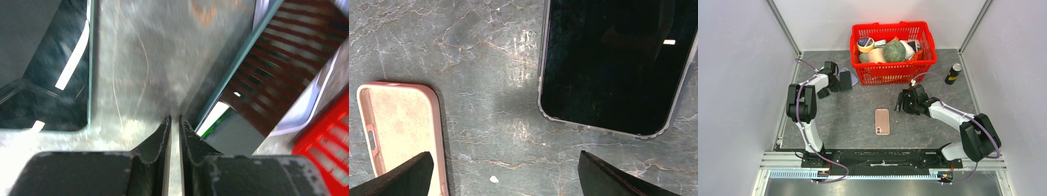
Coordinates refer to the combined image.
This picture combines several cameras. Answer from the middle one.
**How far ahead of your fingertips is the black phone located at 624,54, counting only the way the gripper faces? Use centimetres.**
3.1 centimetres or so.

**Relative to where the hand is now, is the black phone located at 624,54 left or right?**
Should be right.

